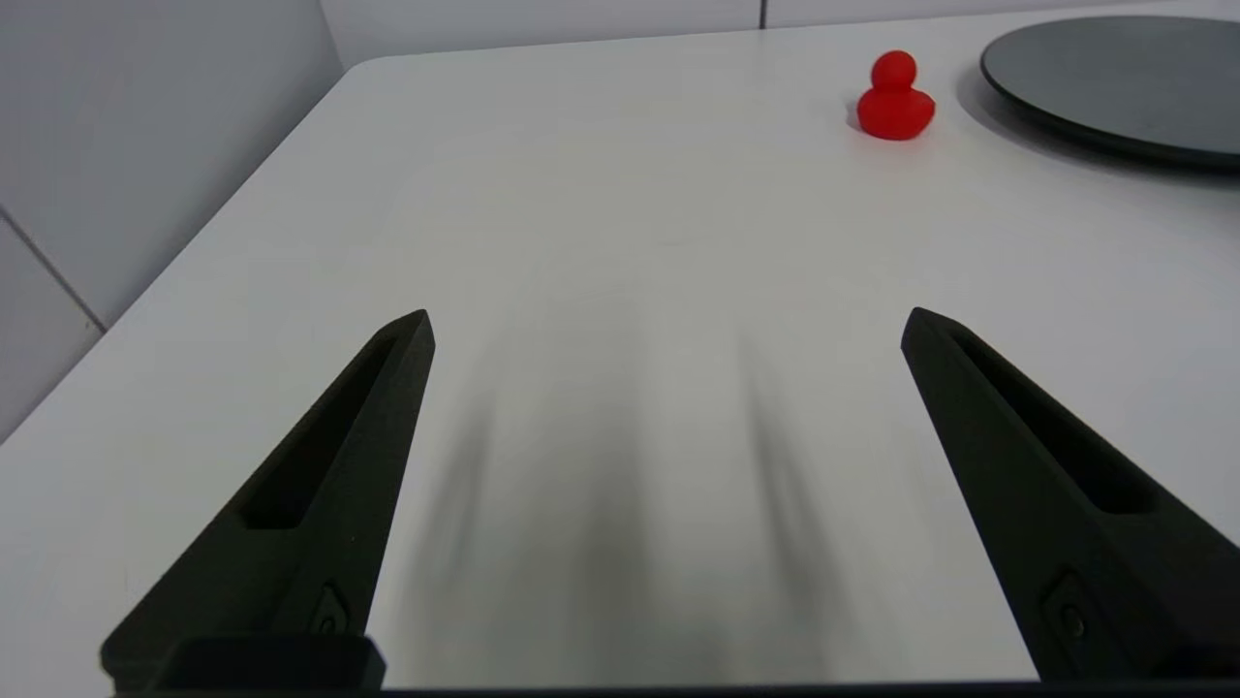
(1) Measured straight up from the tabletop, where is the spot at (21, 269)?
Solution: 4.2 centimetres.
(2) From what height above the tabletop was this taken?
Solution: 17.8 centimetres.
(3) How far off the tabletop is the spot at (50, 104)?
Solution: 8.6 centimetres.
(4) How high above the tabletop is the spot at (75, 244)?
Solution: 3.5 centimetres.
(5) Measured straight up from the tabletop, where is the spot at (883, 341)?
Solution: 0.0 centimetres.
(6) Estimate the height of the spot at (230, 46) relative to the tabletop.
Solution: 6.2 centimetres.
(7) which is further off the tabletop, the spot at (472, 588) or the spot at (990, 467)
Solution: The spot at (990, 467).
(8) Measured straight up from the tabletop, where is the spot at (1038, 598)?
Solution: 9.5 centimetres.
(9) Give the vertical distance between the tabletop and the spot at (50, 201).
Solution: 5.6 centimetres.
